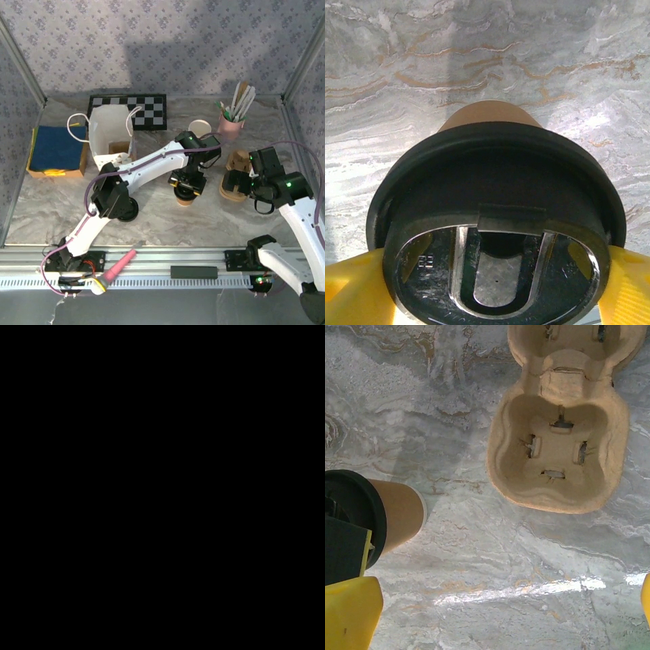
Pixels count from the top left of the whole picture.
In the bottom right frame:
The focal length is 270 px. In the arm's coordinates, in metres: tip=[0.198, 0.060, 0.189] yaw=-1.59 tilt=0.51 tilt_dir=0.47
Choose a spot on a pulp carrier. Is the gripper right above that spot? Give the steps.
Pulp carrier: at (559, 453)
Going straight down, the gripper lands at: (556, 523)
Error right in the picture ≈ 0.006 m
Error up in the picture ≈ 0.066 m
Picture right, in the arm's axes = (cos(yaw), sin(yaw)) = (cos(-1.59), sin(-1.59)) = (-0.019, -1.000)
Picture up, in the arm's axes = (-sin(yaw), cos(yaw)) = (1.000, -0.019)
Move = error right × picture right + error up × picture up = 0.006 × (-0.019, -1.000) + 0.066 × (1.000, -0.019) = (0.066, -0.007) m
Target = tip + move = (0.198, 0.060) + (0.066, -0.007) = (0.264, 0.053) m
Distance to move = √(0.066² + (-0.007)²) = 0.066 m
Lined up (within 0.02 m)? 0.066 ≥ 0.02, so no
